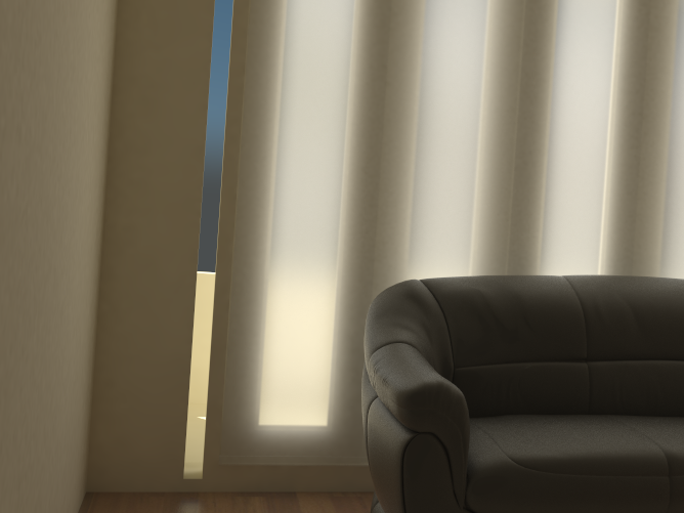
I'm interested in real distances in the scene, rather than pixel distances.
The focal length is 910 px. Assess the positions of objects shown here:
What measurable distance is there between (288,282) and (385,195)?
1.67 ft

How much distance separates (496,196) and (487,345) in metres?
0.70

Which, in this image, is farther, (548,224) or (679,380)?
(548,224)

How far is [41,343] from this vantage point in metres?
2.23

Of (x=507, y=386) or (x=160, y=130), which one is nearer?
(x=507, y=386)

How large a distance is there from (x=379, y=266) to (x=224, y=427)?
0.85 meters

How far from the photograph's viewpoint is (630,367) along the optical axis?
130 inches

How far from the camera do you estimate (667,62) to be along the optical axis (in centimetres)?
370

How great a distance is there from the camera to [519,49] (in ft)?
11.8

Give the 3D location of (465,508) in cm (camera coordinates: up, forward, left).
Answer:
(-72, 263, -36)

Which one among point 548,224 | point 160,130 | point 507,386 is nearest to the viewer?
point 507,386

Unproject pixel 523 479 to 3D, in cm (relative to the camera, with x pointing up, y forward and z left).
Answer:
(-64, 262, -52)

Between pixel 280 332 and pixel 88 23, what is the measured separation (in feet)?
4.61

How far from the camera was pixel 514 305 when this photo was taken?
10.7 ft

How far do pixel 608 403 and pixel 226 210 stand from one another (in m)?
1.59

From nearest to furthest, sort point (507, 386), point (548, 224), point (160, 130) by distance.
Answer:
point (507, 386), point (160, 130), point (548, 224)

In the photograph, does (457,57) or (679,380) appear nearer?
(679,380)

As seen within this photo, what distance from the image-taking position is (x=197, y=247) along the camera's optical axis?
348 cm

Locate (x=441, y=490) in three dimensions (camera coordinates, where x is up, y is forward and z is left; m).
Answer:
(-0.66, 2.59, -0.28)

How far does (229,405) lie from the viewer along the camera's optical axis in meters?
3.53

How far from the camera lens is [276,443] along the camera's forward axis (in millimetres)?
3562

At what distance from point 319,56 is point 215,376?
1.29 metres

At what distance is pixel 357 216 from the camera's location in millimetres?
3551
